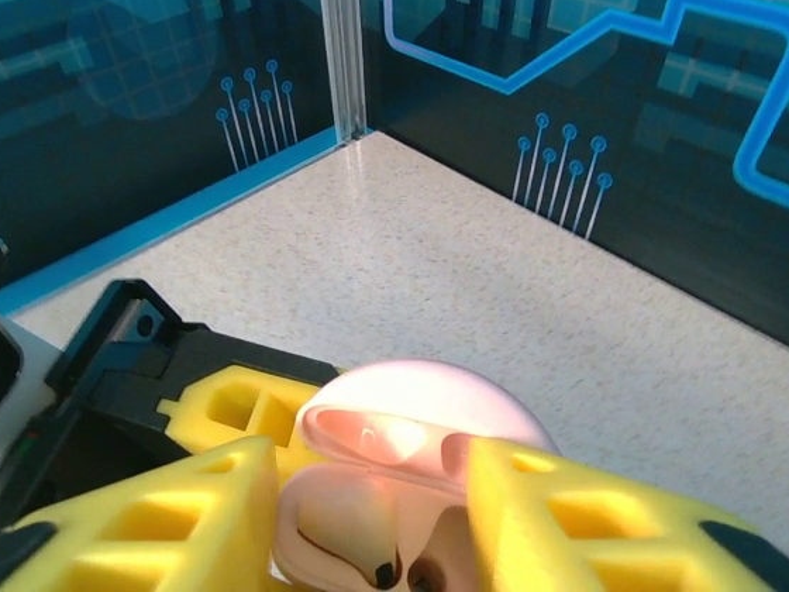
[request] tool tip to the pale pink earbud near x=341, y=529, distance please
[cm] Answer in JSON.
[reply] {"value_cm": 1.3}
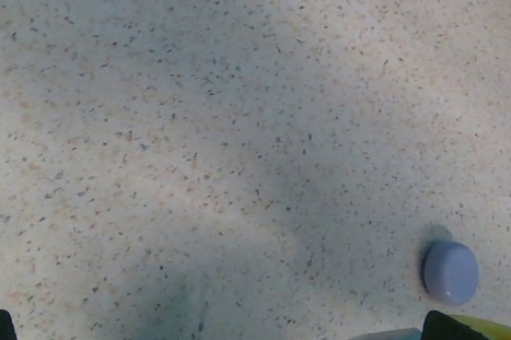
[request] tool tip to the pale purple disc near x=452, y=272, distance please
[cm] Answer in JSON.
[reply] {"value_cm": 28.8}
